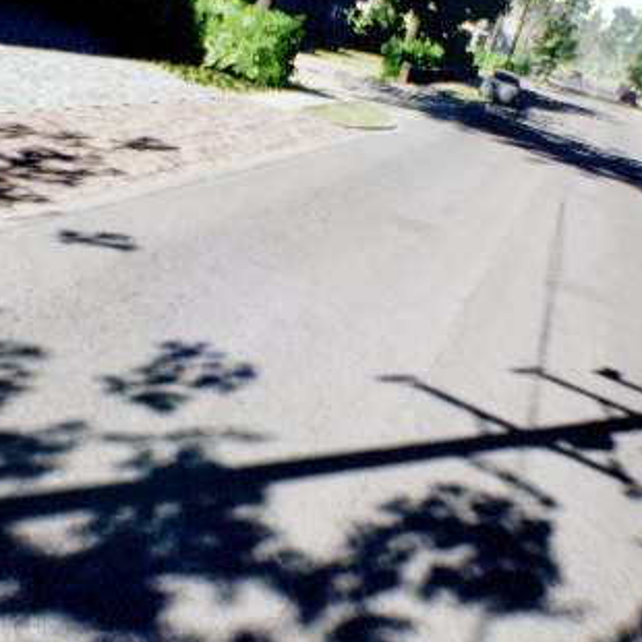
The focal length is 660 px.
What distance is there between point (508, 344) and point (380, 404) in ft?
8.14

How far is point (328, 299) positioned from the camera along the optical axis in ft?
24.8

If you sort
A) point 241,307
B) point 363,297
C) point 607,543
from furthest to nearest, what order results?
1. point 363,297
2. point 241,307
3. point 607,543

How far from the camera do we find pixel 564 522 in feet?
17.3

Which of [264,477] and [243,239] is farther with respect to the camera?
[243,239]

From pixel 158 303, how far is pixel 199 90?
38.1ft

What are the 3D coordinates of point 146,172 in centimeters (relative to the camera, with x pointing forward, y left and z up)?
(965, 259, 224)

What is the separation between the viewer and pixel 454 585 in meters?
4.47

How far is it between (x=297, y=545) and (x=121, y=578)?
1.07 meters

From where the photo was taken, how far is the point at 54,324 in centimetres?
574

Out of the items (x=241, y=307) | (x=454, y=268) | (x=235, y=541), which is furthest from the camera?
(x=454, y=268)

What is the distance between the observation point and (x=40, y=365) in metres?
5.25

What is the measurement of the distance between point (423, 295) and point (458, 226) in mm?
3589

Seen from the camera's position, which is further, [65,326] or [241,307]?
[241,307]

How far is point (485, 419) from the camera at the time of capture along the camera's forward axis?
6.24 m

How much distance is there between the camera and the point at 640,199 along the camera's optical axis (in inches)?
750

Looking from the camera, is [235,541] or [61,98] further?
[61,98]

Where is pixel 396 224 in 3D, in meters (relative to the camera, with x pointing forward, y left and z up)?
(10.70, -1.24, 1.62)

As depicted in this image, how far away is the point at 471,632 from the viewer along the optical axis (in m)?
4.19

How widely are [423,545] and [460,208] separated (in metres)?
9.06

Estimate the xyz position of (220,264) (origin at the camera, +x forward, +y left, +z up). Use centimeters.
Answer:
(762, 115, 70)

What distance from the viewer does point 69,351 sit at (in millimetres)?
5489

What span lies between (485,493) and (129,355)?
10.0 ft
